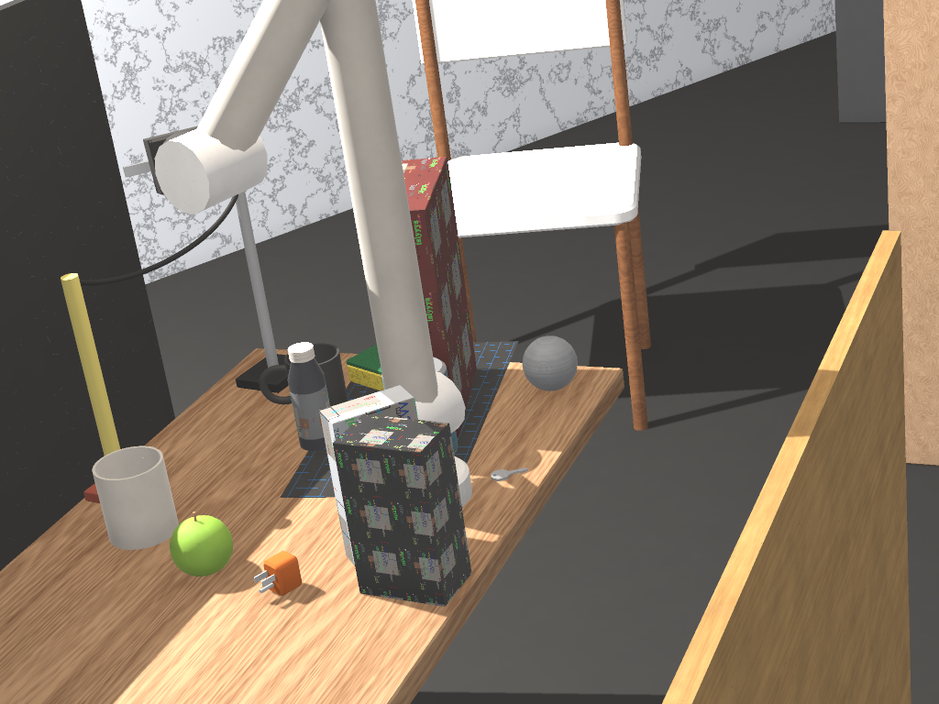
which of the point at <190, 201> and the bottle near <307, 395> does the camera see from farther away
the bottle near <307, 395>
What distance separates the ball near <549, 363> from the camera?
6.5 feet
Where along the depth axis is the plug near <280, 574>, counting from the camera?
5.4 feet
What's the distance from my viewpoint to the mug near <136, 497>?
5.8 feet
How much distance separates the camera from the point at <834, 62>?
17.7 feet
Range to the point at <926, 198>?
9.0 feet
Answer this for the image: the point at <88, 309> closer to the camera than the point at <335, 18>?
no
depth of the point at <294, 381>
6.3 feet
